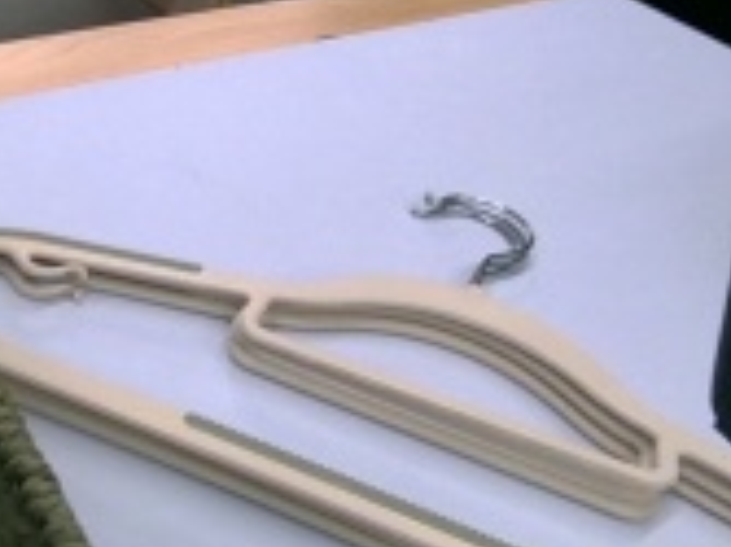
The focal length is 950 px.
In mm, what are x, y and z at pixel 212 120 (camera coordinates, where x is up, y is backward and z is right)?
(79, -484, -80)

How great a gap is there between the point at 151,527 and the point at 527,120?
0.35 m

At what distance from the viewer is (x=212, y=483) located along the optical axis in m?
0.31

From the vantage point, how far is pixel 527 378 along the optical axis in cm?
38.2

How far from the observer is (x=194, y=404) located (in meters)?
0.33

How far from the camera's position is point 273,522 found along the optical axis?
0.30 m

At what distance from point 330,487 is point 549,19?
0.47 m

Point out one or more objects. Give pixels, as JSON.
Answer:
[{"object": "hanger", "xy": [404, 404]}]

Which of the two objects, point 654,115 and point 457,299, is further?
point 654,115

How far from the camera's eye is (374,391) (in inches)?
13.97

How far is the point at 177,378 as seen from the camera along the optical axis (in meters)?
0.34

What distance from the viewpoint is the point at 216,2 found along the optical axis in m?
1.82

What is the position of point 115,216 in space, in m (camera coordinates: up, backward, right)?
(0.024, -0.403, -0.109)

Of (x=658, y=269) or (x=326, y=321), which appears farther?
(x=658, y=269)

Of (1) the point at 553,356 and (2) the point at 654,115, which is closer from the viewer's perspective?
(1) the point at 553,356

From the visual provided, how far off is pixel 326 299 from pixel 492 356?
0.222 ft

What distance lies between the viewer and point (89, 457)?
303mm

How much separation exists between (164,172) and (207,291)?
9.1 centimetres
